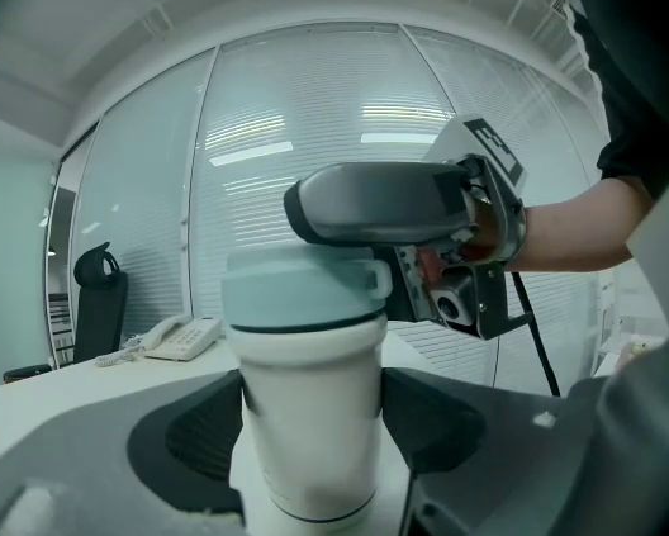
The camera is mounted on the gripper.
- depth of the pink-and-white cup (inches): Not in frame.
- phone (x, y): (x=183, y=336)
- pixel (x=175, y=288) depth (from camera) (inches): 22
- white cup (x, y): (x=311, y=376)
